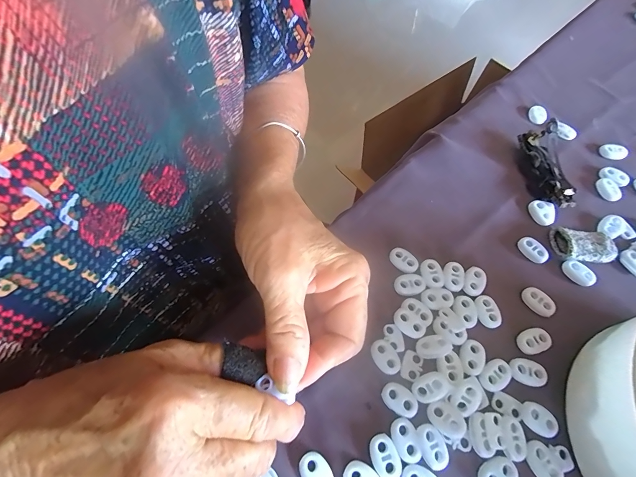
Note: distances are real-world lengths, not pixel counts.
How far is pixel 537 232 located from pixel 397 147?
1.952ft

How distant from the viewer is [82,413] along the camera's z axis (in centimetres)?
12.6

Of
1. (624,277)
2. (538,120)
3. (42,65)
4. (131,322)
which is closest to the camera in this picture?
(42,65)

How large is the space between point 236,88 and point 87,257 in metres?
0.141

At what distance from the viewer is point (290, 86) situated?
0.284 meters

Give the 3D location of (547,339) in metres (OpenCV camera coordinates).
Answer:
(0.152, 0.067, 0.214)

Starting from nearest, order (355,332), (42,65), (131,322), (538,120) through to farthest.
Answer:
1. (42,65)
2. (355,332)
3. (131,322)
4. (538,120)

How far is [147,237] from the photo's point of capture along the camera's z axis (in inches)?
7.65

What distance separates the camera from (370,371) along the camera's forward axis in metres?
0.210

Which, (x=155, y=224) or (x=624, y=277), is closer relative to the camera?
(x=155, y=224)

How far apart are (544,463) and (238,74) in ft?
0.982

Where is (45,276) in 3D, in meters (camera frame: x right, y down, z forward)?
(-0.129, 0.018, 0.154)

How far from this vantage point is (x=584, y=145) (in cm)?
31.1

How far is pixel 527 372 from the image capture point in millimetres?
206

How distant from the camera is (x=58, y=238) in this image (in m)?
0.150

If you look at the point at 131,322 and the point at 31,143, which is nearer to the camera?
the point at 31,143

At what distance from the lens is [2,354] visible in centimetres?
15.8

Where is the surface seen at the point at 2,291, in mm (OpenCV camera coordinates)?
(-141, 24, 145)

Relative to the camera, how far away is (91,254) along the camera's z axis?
170 mm

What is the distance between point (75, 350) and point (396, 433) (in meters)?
0.193

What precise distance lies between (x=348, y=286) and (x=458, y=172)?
17.8cm

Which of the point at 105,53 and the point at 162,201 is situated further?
the point at 162,201

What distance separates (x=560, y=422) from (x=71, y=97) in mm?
302
